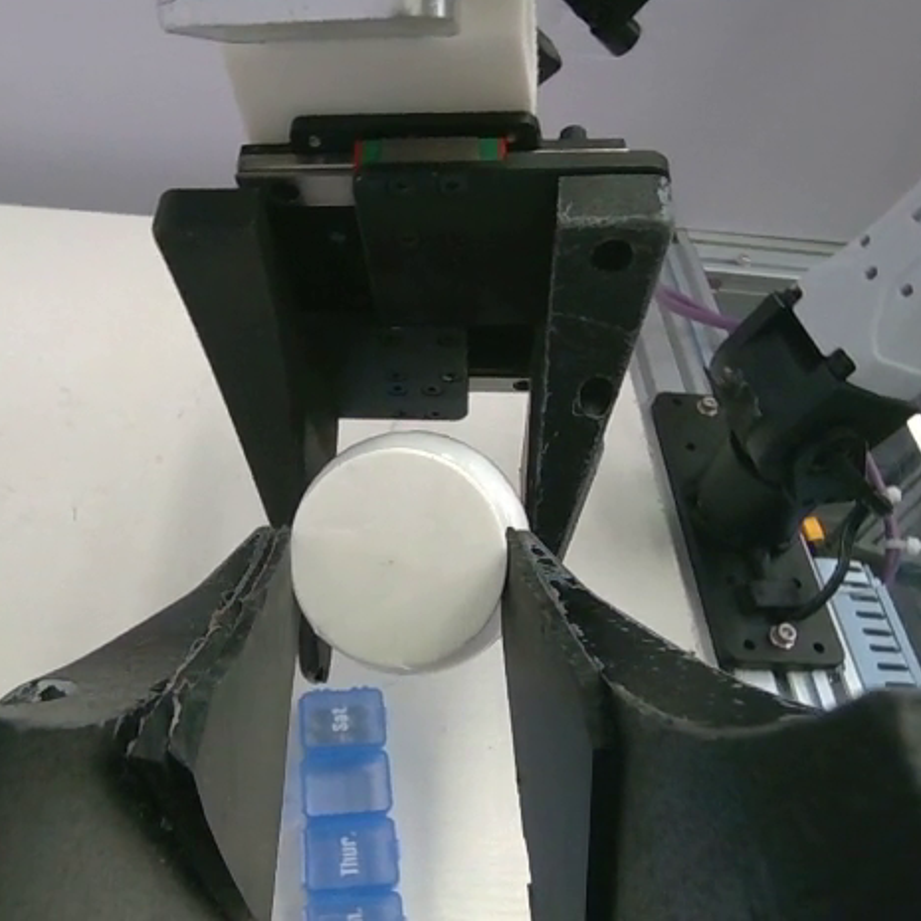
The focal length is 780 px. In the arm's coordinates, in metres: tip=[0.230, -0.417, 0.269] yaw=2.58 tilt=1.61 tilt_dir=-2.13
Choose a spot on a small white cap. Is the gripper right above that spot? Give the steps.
Small white cap: at (399, 529)
Where the gripper would land: (403, 547)
Offset right in the image ≈ -0.002 m
Offset up in the image ≈ -0.005 m (as if seen from straight overhead; perspective puts the point's pixel above the landing spot)
Image right, in the arm's axes = (cos(yaw), sin(yaw)) = (cos(2.58), sin(2.58)) = (-0.846, 0.533)
Image up, in the arm's axes = (-sin(yaw), cos(yaw)) = (-0.533, -0.846)
Move = offset right · image right + offset up · image up = -0.002 · (-0.846, 0.533) + (-0.005) · (-0.533, -0.846) = (0.004, 0.003) m
Target = tip + move = (0.230, -0.417) + (0.004, 0.003) = (0.234, -0.414) m
Distance to move = √(0.004² + 0.003²) = 0.005 m
Lined up (within 0.02 m)? 0.005 < 0.02, so yes
